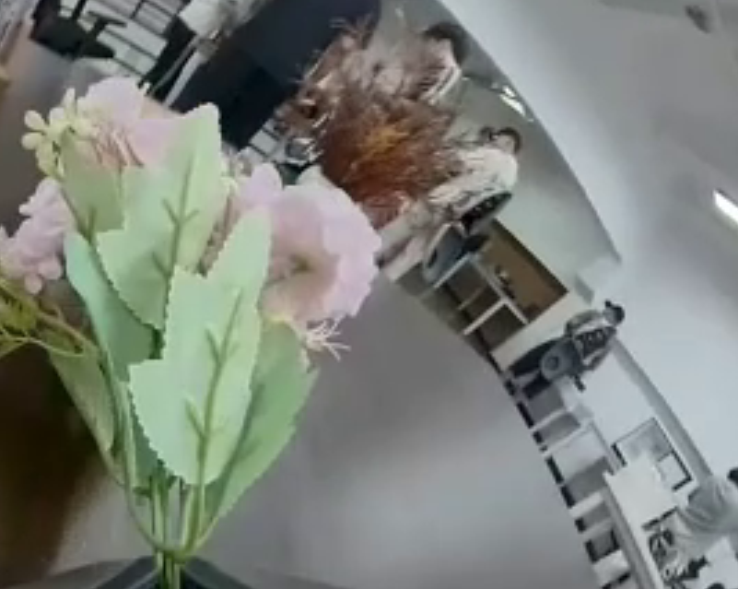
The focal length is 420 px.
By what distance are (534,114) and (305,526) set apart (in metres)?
4.65

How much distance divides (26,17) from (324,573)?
0.51m

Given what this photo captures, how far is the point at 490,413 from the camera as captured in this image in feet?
2.38

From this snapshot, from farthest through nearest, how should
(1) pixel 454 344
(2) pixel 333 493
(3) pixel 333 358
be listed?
(1) pixel 454 344 > (3) pixel 333 358 > (2) pixel 333 493

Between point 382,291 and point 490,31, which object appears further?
point 490,31

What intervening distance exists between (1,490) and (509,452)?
0.68 metres

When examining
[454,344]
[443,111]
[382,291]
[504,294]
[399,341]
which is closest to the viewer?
[443,111]

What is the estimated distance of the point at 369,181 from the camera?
20.61 inches

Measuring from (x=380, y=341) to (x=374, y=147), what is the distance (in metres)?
0.22

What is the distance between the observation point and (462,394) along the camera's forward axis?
2.169 feet

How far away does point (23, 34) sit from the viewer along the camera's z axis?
28.3cm

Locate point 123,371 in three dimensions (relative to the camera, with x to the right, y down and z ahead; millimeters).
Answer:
(-61, 19, 92)

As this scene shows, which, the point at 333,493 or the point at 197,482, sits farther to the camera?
the point at 333,493

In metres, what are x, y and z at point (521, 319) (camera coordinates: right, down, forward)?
(1.949, 0.286, 5.739)

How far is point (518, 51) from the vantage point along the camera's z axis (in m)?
3.72

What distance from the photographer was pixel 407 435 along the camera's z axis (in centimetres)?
38.5

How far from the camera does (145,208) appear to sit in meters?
0.10

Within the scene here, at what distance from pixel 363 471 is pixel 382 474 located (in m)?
0.03

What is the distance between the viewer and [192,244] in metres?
0.10

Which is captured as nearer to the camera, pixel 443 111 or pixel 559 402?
pixel 443 111

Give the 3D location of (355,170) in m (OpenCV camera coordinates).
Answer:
(-0.011, -0.149, 0.521)

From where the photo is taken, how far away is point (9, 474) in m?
0.09

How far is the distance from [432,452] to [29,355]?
0.36 meters
